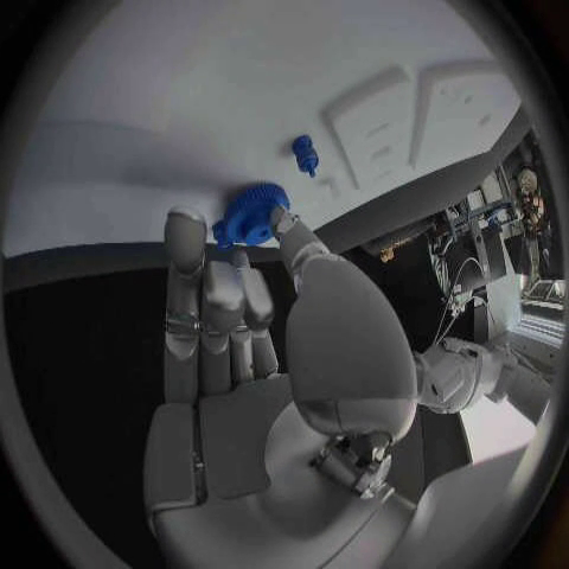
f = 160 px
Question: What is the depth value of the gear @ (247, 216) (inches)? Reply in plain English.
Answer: From the viewpoint of this photo, the gear @ (247, 216) is 4.9 in away.

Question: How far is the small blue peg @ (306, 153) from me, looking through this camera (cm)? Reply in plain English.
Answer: The distance from the camera to the small blue peg @ (306, 153) is 8.2 cm.

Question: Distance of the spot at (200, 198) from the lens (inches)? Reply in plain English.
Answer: The distance from the camera to the spot at (200, 198) is 4.1 in.

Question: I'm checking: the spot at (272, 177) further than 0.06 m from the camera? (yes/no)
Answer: yes

